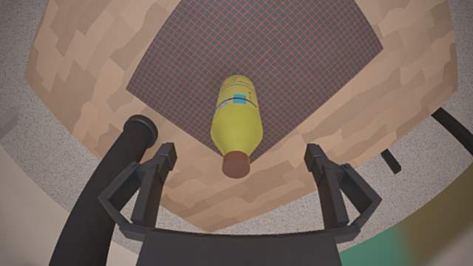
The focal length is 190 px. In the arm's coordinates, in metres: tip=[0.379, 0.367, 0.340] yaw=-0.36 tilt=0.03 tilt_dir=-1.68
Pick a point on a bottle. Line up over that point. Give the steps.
Bottle: at (236, 125)
Going straight down, the gripper lands at: (239, 66)
Offset right in the picture ≈ -0.004 m
Offset up in the picture ≈ -0.026 m
Picture right, in the arm's axes = (cos(yaw), sin(yaw)) = (cos(-0.36), sin(-0.36)) = (0.936, -0.352)
Picture up, in the arm's axes = (-sin(yaw), cos(yaw)) = (0.352, 0.936)
Move = offset right · picture right + offset up · picture up = -0.004 · (0.936, -0.352) + (-0.026) · (0.352, 0.936) = (-0.013, -0.023) m
Goal = tip + move = (0.379, 0.367) + (-0.013, -0.023) = (0.366, 0.344) m
Distance to move = √((-0.013)² + (-0.023)²) = 0.026 m
Lined up before moving (within 0.02 m)? 0.026 ≥ 0.02, so no
